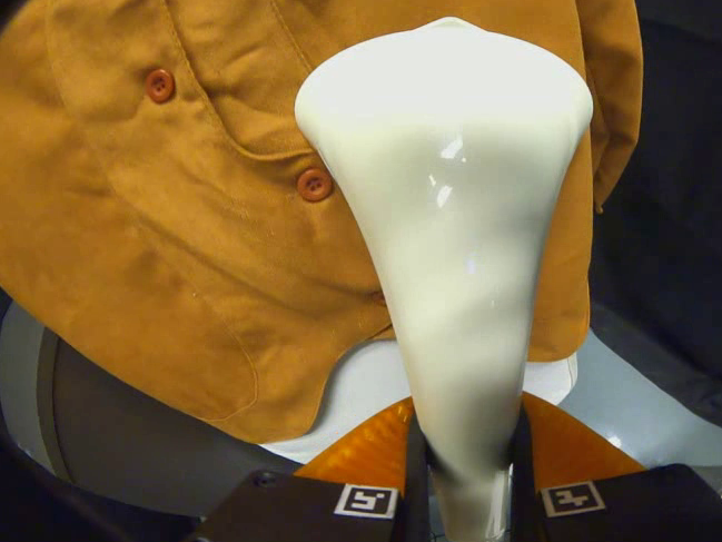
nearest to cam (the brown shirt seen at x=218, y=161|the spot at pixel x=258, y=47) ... the spot at pixel x=258, y=47
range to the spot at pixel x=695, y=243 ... 36.1 cm
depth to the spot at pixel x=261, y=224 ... 15.9 cm
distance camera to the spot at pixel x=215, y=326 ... 19.8 cm
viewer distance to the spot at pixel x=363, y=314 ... 20.3 cm
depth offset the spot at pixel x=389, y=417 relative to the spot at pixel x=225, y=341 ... -7.6 cm
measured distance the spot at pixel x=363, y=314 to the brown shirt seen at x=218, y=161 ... 11.8 cm
